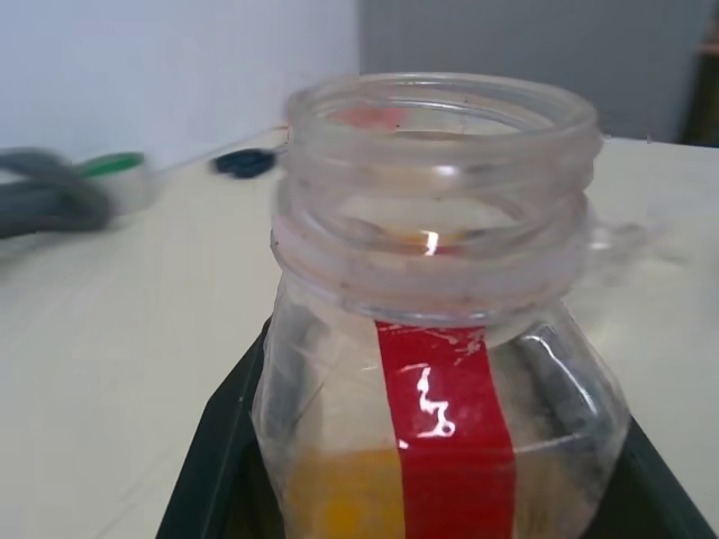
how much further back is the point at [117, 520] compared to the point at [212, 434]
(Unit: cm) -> The gap is 13.9 cm.
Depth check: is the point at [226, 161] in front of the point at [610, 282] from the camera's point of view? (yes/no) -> no
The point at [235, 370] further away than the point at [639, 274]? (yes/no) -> no
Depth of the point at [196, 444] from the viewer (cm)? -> Depth: 6.4 cm.
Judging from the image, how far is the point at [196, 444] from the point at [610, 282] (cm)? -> Approximately 31.7 cm.
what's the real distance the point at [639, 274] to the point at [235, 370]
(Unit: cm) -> Close to 33.1 cm.
